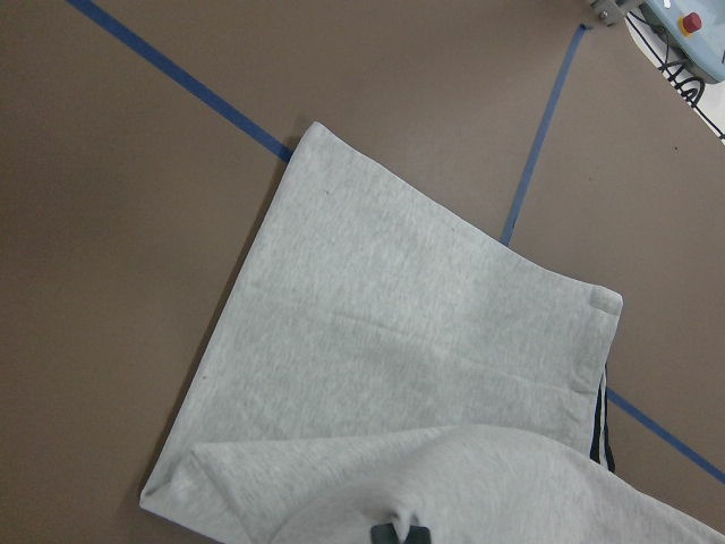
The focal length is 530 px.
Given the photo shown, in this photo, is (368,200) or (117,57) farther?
(368,200)

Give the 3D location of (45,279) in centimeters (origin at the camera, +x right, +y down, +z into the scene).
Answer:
(-17.0, 0.2, 28.2)

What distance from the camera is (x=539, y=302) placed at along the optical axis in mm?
463

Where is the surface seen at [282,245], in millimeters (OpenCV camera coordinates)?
(-54, -20, 352)

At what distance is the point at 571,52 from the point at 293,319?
1.386 ft

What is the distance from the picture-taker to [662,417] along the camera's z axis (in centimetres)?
51.8

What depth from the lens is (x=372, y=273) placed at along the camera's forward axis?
38.4cm

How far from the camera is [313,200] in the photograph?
0.368 m

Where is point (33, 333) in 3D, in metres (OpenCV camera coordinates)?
(-0.173, 0.031, 0.275)

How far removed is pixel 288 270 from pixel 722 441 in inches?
20.29

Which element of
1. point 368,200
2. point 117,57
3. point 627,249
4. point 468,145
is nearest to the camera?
point 117,57

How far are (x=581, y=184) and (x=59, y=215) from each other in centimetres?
45.1

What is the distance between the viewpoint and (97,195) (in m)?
0.302

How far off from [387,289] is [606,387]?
0.248 m

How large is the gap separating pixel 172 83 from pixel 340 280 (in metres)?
0.168

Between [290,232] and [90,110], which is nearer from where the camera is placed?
[90,110]

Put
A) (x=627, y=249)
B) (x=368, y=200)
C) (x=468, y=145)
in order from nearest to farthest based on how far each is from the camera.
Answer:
(x=368, y=200), (x=468, y=145), (x=627, y=249)

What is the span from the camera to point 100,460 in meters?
0.280

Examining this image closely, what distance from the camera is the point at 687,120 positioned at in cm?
64.4

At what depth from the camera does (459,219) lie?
1.422ft

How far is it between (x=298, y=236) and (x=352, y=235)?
4.4 centimetres

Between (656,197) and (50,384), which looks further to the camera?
(656,197)

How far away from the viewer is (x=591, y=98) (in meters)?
0.555
